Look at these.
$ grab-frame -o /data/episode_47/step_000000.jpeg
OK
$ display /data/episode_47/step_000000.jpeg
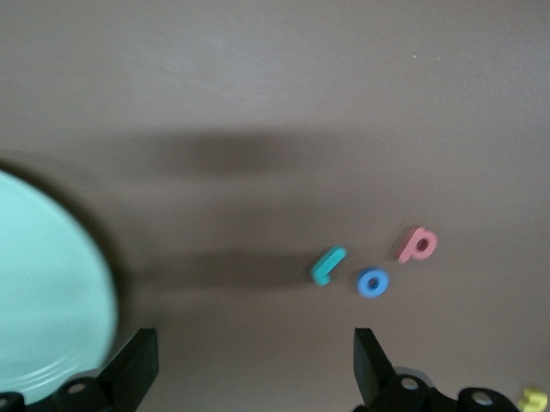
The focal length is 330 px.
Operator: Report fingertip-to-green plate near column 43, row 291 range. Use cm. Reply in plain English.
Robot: Straight-line range from the fingertips to the green plate near column 43, row 291: 17.1 cm.
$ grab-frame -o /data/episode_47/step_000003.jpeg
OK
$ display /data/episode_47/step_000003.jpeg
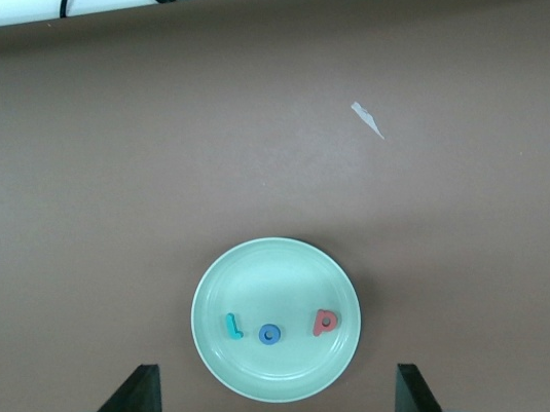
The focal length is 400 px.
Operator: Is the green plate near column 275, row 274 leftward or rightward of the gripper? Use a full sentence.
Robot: For alignment with the green plate near column 275, row 274, the direction of travel is left.
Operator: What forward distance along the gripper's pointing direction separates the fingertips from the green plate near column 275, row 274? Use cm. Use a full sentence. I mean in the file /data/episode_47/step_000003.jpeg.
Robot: Counting only the direction the gripper points, the green plate near column 275, row 274 is ahead of the jaw tips by 31.3 cm.
